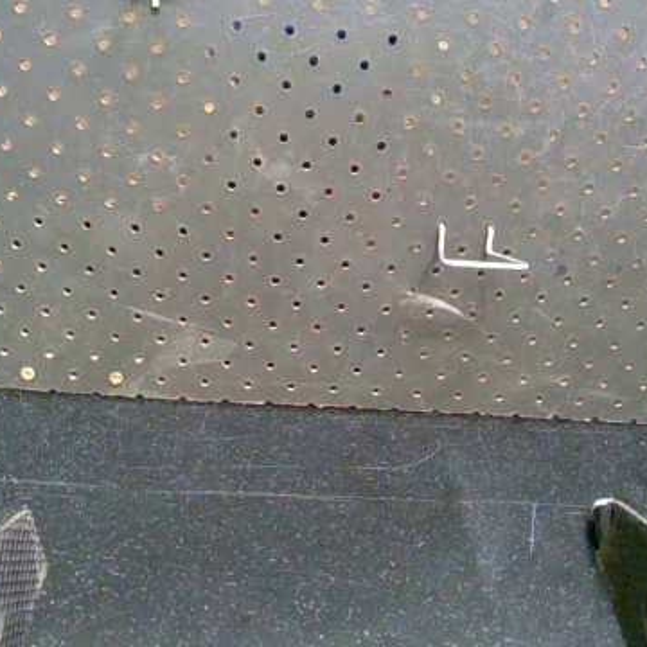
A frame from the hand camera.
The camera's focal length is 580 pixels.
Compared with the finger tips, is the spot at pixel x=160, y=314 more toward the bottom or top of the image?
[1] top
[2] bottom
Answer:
[1]
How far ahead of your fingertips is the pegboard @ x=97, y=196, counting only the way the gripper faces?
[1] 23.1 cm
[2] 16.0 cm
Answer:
[1]
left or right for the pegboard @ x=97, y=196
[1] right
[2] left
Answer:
[2]
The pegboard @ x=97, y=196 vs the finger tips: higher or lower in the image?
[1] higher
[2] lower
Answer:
[1]
